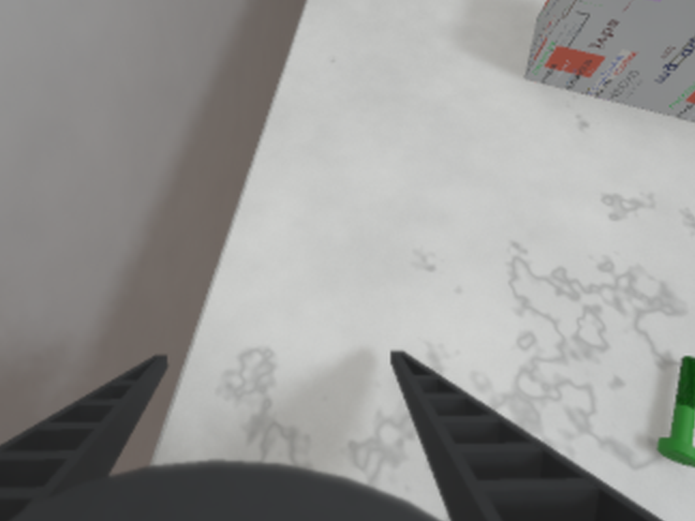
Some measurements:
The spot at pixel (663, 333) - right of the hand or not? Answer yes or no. Yes
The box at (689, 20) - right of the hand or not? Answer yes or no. Yes
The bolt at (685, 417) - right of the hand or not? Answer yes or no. Yes
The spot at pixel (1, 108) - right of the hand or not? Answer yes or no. No
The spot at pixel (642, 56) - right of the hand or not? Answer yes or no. Yes
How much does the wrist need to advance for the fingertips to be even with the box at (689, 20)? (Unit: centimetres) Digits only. 6.2
